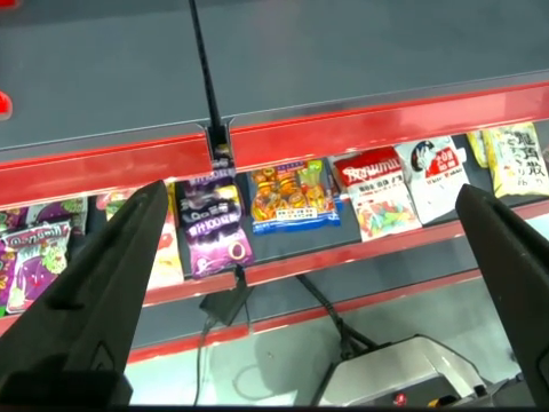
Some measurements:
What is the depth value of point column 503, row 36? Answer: 13.9 inches.
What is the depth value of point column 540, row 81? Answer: 13.2 inches.
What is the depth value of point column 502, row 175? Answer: 29.0 inches.
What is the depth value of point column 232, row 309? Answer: 36.8 inches.
